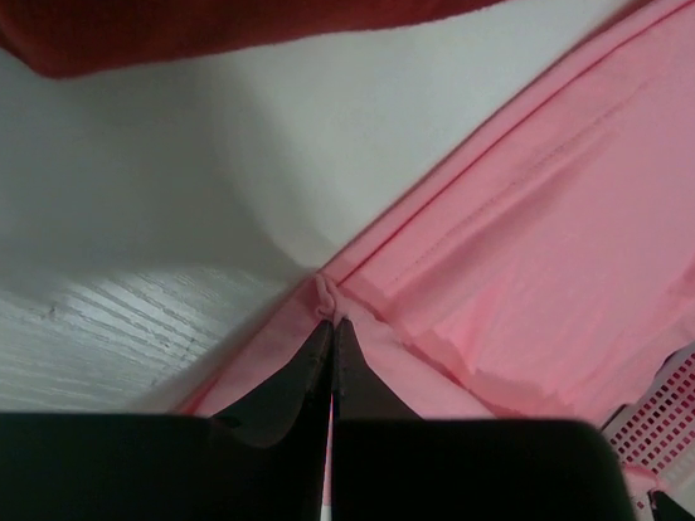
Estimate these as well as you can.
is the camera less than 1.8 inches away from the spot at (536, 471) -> Yep
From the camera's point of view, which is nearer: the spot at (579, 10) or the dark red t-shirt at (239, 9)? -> The dark red t-shirt at (239, 9)
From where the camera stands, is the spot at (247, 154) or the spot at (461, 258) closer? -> The spot at (247, 154)
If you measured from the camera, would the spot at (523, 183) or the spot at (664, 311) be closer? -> The spot at (523, 183)
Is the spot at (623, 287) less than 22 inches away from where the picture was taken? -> Yep
